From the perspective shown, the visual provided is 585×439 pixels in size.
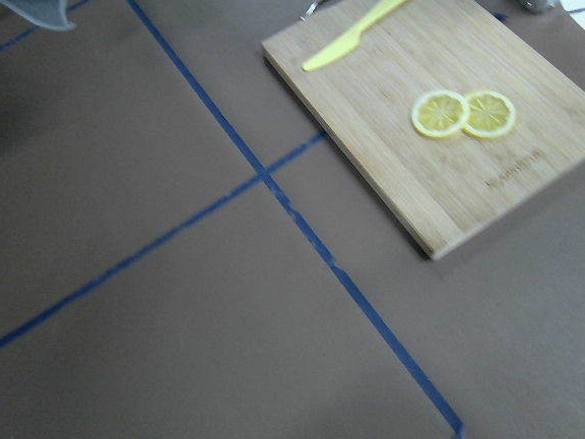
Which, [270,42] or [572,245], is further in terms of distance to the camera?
[270,42]

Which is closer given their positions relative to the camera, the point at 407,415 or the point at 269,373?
the point at 407,415

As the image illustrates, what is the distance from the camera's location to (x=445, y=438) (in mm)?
383

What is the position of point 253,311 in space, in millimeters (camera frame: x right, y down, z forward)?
(-38, 88, 450)

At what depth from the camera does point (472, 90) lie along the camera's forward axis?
0.505m

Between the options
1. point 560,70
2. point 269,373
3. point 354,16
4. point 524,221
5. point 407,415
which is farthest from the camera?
point 354,16

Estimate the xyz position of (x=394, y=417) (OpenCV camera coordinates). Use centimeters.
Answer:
(8.7, 16.8, 39.5)

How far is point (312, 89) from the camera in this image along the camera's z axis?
534 millimetres

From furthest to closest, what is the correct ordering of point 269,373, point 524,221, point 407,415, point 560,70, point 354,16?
point 354,16 > point 560,70 > point 524,221 > point 269,373 > point 407,415

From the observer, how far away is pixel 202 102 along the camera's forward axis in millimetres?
567

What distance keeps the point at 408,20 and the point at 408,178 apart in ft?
0.700

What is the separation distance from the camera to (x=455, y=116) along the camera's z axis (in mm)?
490

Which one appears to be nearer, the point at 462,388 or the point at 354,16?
the point at 462,388

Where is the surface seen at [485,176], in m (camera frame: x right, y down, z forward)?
(0.190, -0.042, 0.460)

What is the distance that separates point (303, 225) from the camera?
18.95 inches

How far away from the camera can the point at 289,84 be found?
1.817ft

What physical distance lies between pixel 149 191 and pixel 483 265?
14.01 inches

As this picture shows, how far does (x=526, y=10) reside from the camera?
1.836ft

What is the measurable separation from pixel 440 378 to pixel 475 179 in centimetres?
19.3

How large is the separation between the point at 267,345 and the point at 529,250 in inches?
10.28

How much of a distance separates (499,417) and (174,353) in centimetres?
29.1

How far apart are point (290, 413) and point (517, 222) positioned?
10.97 inches

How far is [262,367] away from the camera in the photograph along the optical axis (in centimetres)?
42.7
